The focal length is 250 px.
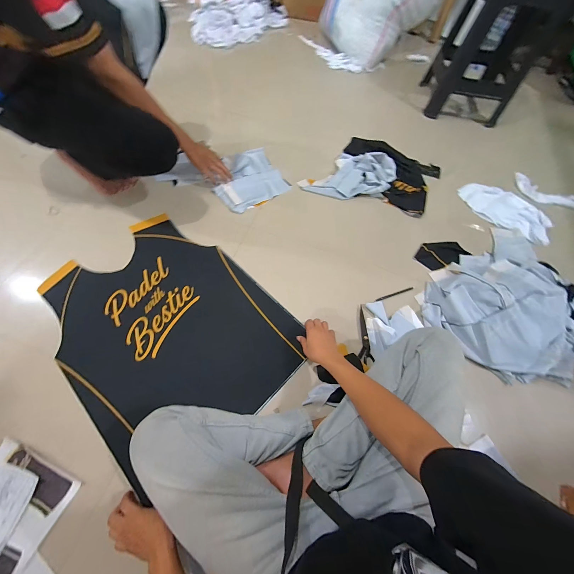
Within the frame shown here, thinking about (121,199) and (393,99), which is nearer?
(121,199)

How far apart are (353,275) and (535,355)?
53.5cm

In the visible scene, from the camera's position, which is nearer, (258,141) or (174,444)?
(174,444)

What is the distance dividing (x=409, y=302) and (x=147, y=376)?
31.21 inches

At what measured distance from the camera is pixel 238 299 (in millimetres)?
779

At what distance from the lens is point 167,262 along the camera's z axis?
0.82 metres

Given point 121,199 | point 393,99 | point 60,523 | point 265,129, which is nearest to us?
point 60,523

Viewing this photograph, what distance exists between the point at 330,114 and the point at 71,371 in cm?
199.6

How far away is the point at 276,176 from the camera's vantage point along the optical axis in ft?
3.29

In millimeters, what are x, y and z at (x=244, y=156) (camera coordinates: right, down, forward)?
(-175, -539, 1035)

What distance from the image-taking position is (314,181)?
1014mm

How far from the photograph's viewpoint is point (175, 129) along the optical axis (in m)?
0.80

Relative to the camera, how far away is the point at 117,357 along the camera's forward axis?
670 millimetres

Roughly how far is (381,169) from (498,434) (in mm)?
1061

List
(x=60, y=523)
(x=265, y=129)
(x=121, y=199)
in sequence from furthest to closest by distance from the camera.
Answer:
1. (x=265, y=129)
2. (x=121, y=199)
3. (x=60, y=523)

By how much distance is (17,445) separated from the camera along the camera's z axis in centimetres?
57.1

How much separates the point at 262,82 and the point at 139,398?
2.15 m

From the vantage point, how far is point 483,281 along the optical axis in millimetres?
764

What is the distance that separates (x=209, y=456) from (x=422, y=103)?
2.13 meters

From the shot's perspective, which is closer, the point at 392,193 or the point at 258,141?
the point at 392,193

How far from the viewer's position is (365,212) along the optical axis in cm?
89.9

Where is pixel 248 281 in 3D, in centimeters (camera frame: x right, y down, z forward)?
(-12.3, -1.8, 80.4)

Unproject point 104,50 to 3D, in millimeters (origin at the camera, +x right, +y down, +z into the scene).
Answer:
(-449, -583, 618)
